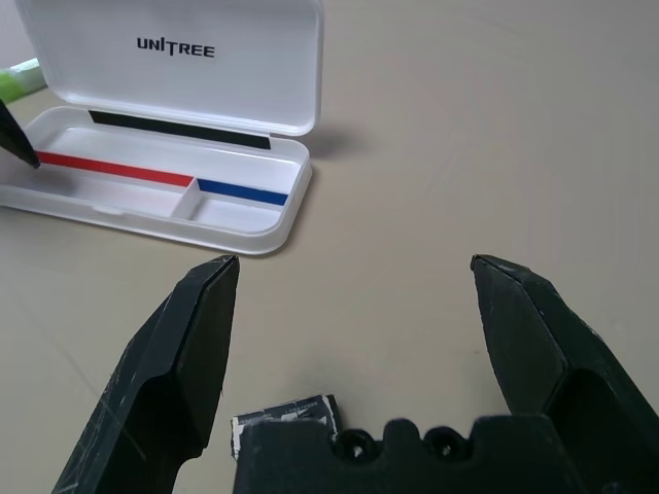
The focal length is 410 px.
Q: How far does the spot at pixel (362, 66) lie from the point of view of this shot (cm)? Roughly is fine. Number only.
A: 35
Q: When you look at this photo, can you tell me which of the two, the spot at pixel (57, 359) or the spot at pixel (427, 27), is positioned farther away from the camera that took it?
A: spot at pixel (427, 27)
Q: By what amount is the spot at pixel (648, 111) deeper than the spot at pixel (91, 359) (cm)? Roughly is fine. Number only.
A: 12
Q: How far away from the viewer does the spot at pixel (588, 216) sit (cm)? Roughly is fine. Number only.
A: 23
